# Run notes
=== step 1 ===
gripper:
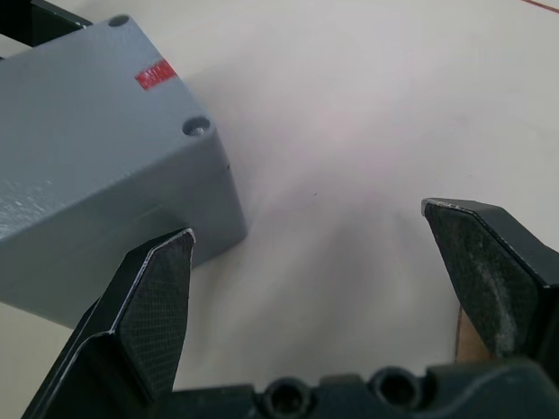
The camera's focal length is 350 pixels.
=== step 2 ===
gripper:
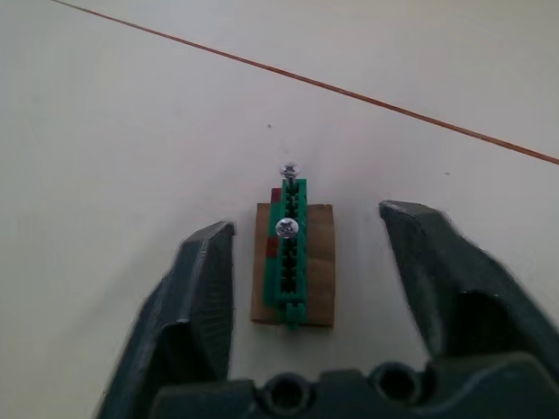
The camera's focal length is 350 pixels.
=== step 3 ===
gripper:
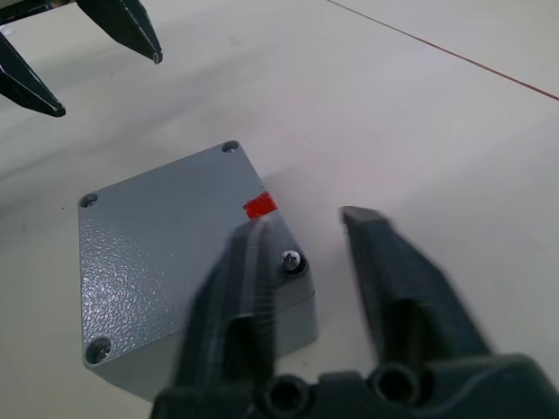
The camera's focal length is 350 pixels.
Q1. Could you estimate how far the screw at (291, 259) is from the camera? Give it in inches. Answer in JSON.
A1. {"value_in": 4.2}

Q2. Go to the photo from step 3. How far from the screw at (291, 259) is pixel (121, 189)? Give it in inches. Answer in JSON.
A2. {"value_in": 2.9}

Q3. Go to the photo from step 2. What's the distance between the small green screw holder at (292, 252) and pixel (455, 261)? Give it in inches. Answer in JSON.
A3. {"value_in": 1.7}

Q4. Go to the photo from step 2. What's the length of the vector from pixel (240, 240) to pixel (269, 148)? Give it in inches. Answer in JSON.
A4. {"value_in": 1.7}

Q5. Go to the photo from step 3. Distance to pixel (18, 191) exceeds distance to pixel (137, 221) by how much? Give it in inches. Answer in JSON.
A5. {"value_in": 3.5}

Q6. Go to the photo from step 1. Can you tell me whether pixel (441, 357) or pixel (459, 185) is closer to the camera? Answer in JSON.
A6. {"value": "pixel (441, 357)"}

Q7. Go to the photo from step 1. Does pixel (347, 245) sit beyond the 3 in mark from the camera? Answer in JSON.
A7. {"value": true}

